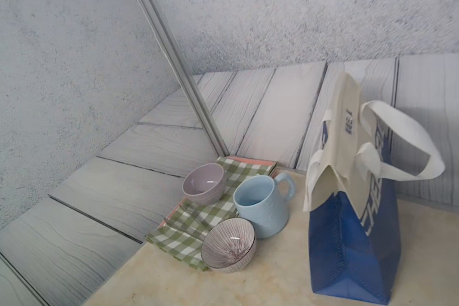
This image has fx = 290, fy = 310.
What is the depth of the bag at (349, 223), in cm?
40.9
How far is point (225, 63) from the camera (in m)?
0.67
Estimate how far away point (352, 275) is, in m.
0.43
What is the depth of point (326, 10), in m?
0.45
